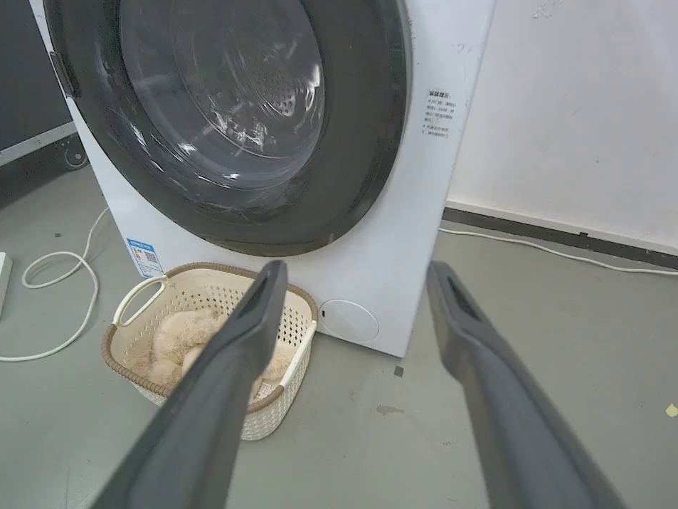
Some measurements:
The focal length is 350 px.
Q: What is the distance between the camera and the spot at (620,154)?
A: ~77.9 centimetres
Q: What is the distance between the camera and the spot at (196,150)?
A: ~54.6 centimetres
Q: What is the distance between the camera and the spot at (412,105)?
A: ~37.0 centimetres
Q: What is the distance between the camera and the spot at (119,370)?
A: ~47.7 centimetres
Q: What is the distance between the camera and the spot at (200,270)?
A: ~64.6 centimetres
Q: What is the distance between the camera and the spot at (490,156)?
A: ~88.4 centimetres
